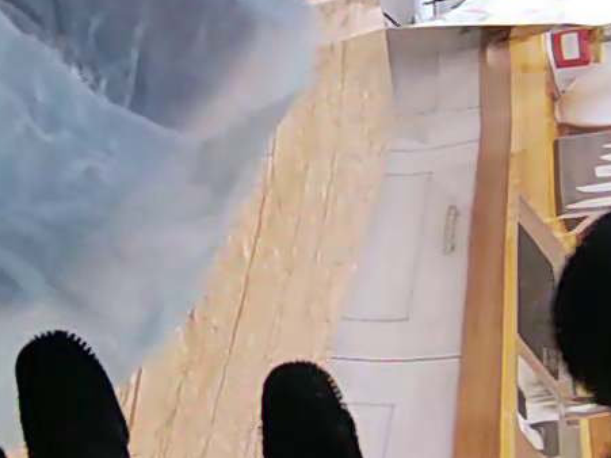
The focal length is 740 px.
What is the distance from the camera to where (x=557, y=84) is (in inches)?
37.86

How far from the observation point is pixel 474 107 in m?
0.98

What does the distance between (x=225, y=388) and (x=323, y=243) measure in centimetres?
23.3

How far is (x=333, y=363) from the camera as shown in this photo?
680 millimetres

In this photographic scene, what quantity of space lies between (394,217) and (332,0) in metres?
0.26

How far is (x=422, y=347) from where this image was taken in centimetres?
67.0

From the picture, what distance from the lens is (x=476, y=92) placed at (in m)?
1.00

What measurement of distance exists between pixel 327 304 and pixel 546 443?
0.20m

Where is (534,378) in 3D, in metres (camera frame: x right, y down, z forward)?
(0.173, 0.118, 0.609)

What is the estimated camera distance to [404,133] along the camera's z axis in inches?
38.80

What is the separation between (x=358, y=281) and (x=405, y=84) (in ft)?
1.26

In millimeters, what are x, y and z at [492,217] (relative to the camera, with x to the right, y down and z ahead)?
(182, -9, 800)

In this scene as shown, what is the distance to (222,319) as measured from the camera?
0.43 meters

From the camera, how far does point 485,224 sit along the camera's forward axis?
0.79 meters

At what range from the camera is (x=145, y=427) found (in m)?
0.34

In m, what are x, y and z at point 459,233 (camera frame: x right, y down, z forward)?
(0.149, 0.007, 0.790)
